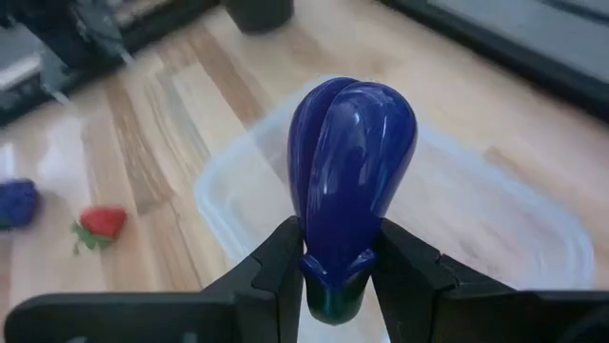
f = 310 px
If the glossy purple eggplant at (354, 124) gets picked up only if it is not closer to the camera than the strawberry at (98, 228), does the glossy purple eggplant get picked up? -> No
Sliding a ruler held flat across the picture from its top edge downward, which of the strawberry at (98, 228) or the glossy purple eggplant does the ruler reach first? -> The glossy purple eggplant
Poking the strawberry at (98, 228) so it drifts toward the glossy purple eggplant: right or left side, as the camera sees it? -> Left
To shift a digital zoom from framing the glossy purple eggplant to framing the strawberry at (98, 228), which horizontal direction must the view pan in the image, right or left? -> Left
